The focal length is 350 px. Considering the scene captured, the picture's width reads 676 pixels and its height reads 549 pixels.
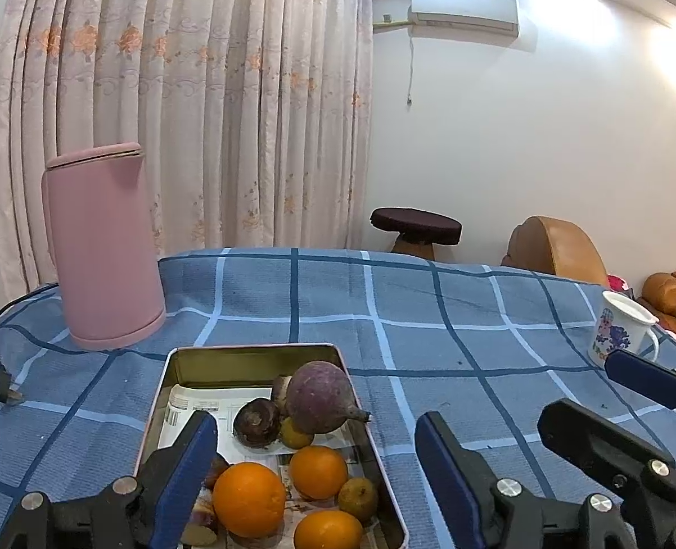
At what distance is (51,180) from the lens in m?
0.26

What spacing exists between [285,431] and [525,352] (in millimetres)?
332

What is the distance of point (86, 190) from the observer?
10.75 inches

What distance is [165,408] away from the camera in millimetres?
230

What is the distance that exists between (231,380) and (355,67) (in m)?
2.41

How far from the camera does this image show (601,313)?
0.39 m

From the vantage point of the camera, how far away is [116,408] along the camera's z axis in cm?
24.2

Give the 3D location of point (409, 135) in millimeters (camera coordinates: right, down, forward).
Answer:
(558, -1088, 2491)

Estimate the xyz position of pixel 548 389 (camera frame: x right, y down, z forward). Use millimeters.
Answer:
(244, 120, 327)

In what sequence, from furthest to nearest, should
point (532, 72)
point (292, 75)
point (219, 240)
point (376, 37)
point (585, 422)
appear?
point (376, 37), point (532, 72), point (292, 75), point (219, 240), point (585, 422)

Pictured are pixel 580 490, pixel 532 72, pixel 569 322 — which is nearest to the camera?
pixel 580 490

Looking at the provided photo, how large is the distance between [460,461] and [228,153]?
58.00 inches

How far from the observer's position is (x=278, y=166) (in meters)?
1.64

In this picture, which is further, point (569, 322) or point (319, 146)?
point (319, 146)

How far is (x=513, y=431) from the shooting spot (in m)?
0.27

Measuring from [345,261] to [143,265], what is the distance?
0.896 feet

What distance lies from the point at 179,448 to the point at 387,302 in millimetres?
401

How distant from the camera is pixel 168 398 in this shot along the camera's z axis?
9.62 inches

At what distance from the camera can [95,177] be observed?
0.898ft

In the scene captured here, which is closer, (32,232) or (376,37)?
(32,232)

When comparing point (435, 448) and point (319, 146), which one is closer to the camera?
point (435, 448)

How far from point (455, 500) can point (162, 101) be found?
4.336ft

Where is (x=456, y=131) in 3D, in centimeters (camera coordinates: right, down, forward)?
(89.9, -110.5, 235.8)
